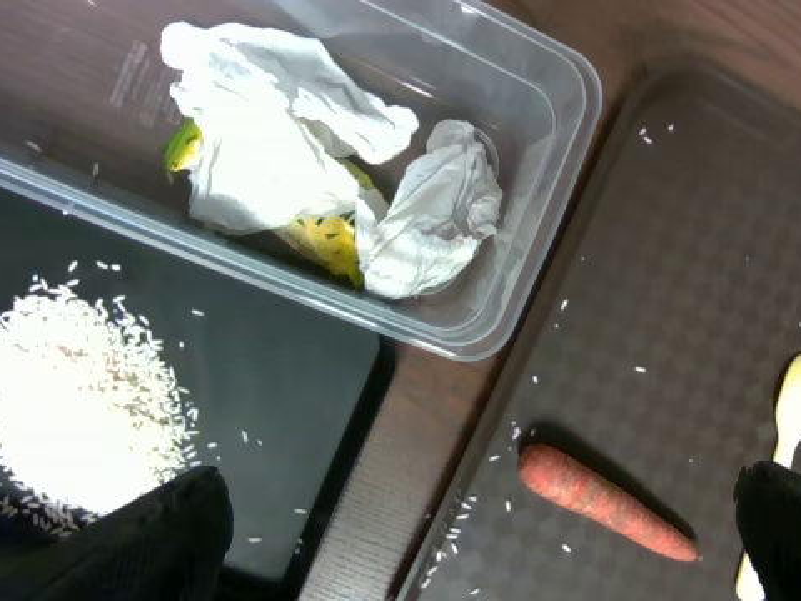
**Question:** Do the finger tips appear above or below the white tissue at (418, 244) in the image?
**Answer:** Below.

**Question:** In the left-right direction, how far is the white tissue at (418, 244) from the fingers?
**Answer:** Left by 2.9 centimetres.

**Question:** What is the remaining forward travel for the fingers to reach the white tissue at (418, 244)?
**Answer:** 17.4 centimetres.

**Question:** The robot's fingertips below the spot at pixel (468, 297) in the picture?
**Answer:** Yes.

